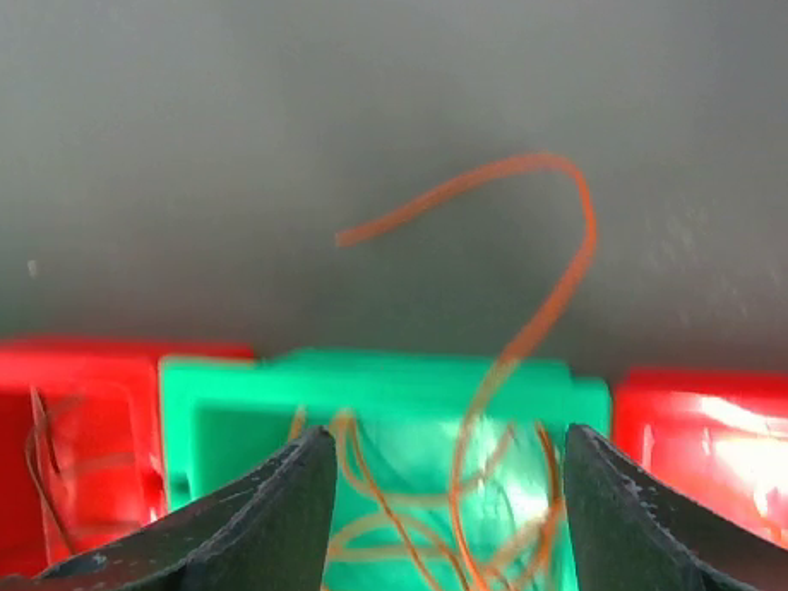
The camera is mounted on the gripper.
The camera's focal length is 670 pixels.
how far is the adjoining green bin at pixel 228,411 off the gripper centerline, left or right (millimetres)?
65 millimeters to the left
Along the gripper's forward direction, how far do the fingertips have left to the adjoining green bin at pixel 228,411 (millimetres)?
~31 millimeters
